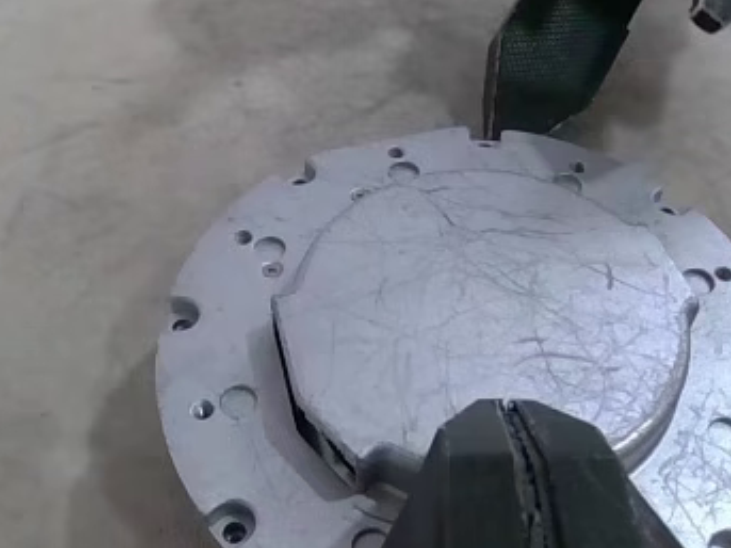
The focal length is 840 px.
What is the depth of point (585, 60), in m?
0.192
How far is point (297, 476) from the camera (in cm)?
10.9
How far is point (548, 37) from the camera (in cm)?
18.9
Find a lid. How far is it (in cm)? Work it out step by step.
Pixel: (484, 303)
Opposite edges: (282, 344), (692, 292)
Apparent size = sqrt((692 - 282)^2 + (344 - 292)^2) = 413 px
Physical size: about 6.0 cm
Depth = focal length * physical size / apparent size = 840 * 6.0 / 413 = 12.2 cm
